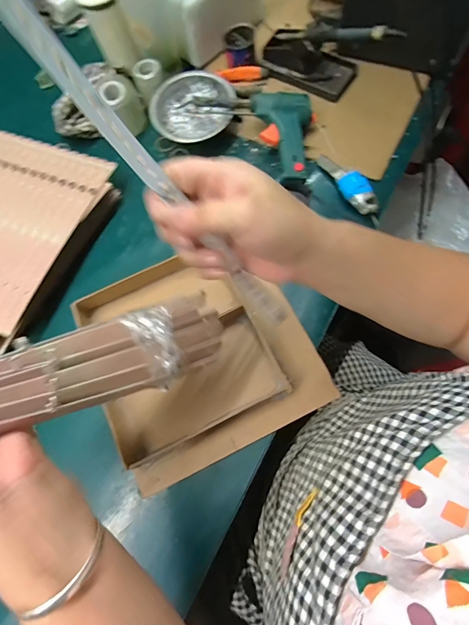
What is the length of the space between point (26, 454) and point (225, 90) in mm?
546

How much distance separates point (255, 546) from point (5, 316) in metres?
0.437

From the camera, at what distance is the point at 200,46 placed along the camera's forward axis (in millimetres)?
558

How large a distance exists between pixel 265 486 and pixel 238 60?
0.653 meters

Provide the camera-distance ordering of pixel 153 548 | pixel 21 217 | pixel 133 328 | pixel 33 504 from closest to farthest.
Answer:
1. pixel 33 504
2. pixel 133 328
3. pixel 153 548
4. pixel 21 217

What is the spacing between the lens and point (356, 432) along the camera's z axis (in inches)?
11.41

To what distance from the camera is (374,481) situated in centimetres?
23.6

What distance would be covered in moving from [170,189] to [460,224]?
664mm

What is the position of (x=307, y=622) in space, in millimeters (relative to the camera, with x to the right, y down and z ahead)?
(45, 192, 204)

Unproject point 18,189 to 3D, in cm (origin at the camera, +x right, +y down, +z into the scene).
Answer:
(-31.3, -17.8, 49.8)

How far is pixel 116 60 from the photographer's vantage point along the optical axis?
0.580m

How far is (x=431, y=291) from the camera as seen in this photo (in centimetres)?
29.2

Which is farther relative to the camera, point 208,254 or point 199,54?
point 199,54

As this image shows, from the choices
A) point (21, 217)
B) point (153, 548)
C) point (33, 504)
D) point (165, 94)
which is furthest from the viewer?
point (165, 94)

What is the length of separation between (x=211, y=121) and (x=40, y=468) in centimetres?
52.2

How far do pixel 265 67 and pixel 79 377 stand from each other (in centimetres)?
58.0

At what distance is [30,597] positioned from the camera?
0.206m

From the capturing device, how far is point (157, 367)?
0.292 meters

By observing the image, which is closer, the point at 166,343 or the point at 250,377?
the point at 166,343

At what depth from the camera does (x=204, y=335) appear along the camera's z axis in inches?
12.75

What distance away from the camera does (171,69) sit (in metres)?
0.587

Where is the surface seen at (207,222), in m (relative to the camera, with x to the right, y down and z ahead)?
(-0.017, -0.056, 0.214)

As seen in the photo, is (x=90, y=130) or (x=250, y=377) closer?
(x=250, y=377)
